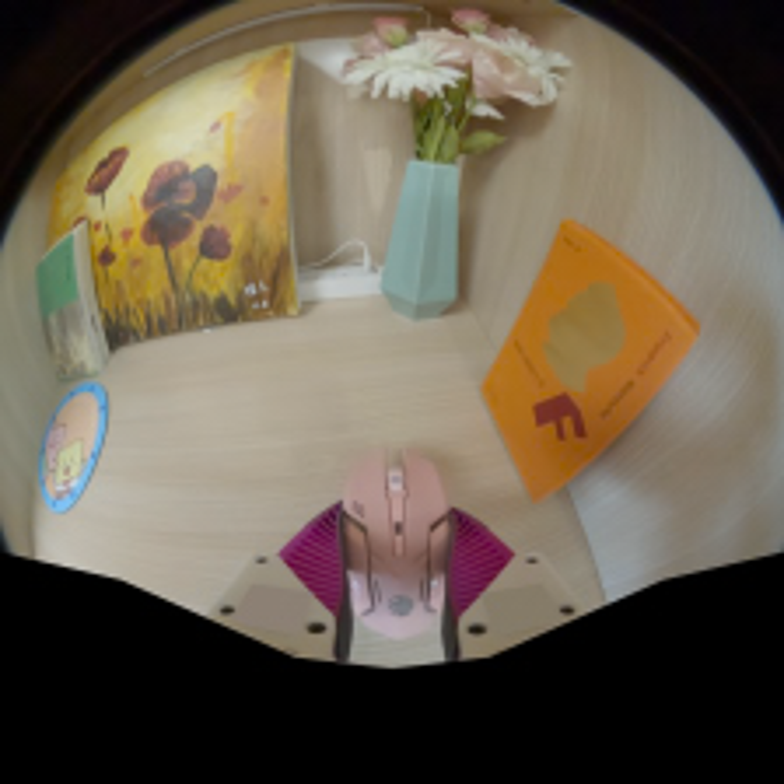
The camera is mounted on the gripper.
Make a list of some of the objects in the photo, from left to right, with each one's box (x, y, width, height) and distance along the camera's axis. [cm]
white power strip: [298, 266, 84, 35]; 39.4 cm
teal vase: [382, 161, 76, 157]; 30.3 cm
orange book: [483, 220, 217, 280]; 16.0 cm

